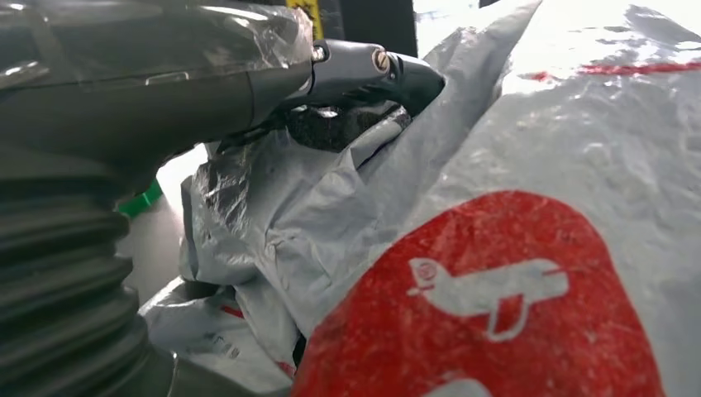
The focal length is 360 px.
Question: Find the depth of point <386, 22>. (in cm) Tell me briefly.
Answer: 27.5 cm from the camera.

